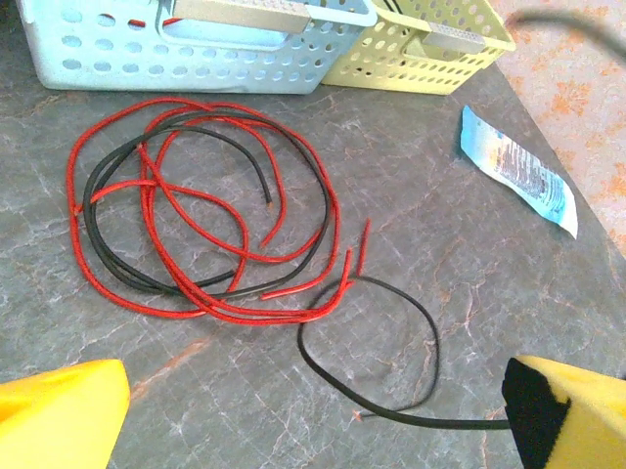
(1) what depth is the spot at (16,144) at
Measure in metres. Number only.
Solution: 0.197
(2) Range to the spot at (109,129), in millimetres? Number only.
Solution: 226
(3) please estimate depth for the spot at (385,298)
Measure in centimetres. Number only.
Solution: 26.8
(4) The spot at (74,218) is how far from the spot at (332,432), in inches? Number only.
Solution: 6.9
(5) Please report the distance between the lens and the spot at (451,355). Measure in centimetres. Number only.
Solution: 27.3
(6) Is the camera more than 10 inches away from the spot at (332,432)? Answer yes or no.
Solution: no
